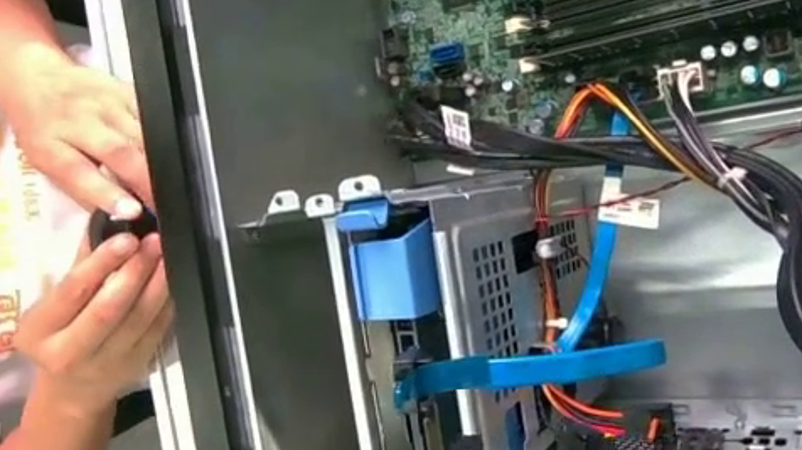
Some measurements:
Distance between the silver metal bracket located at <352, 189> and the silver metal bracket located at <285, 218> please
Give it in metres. 0.041 m
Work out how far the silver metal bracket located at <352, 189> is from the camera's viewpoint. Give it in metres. 0.218 m
